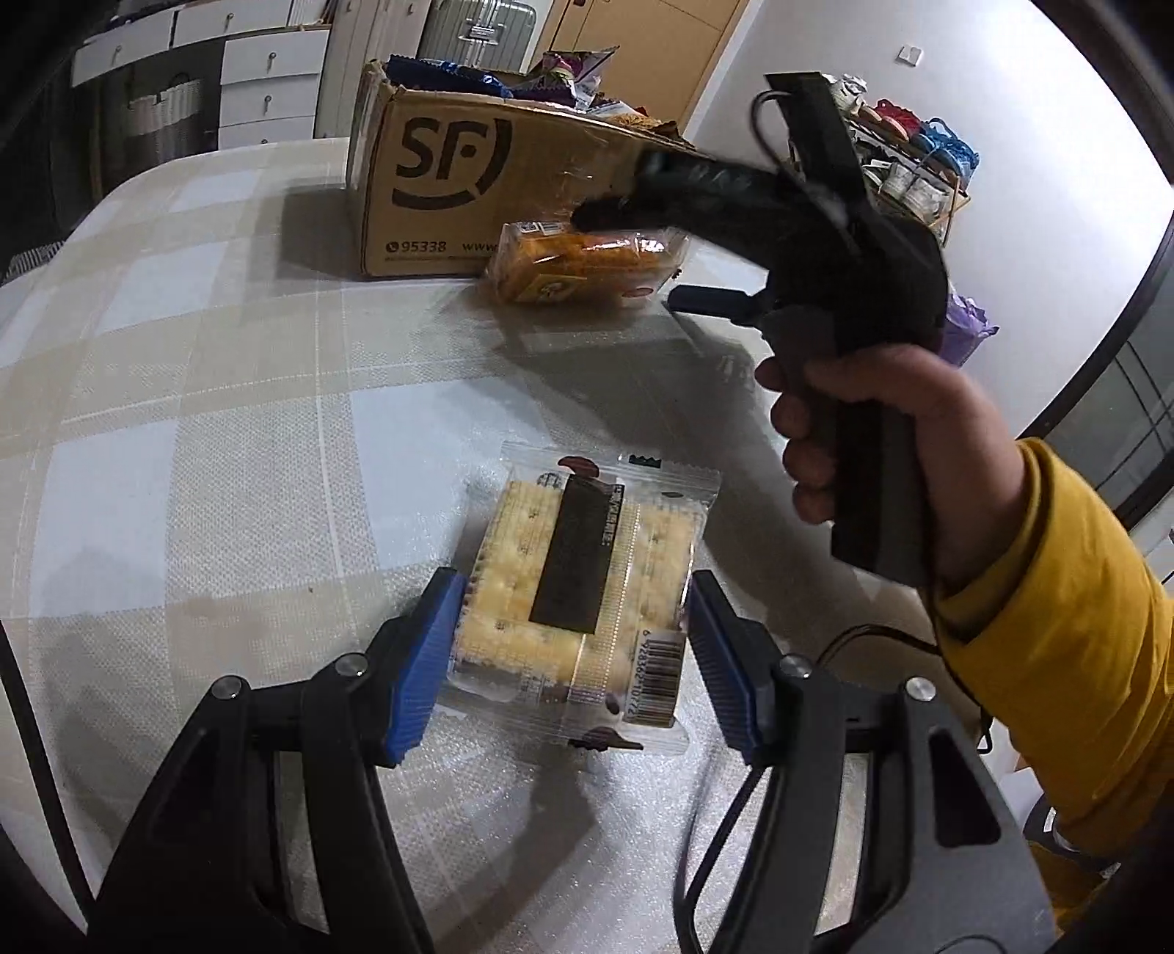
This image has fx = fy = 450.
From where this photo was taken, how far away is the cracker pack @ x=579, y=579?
~11.9 centimetres
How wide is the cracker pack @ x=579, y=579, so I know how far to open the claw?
~5.8 centimetres
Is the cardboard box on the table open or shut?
It is open.
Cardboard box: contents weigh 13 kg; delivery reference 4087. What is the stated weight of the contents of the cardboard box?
13 kg
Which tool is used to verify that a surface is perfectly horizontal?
A spirit level
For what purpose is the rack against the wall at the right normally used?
It is normally used for storing shoes.
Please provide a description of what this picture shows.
A gripper with blue-padded jaws is positioned around a clear packet of crackers on a checked tablecloth, while a person in a yellow sleeve holds a similar black device near a cardboard box of snacks.
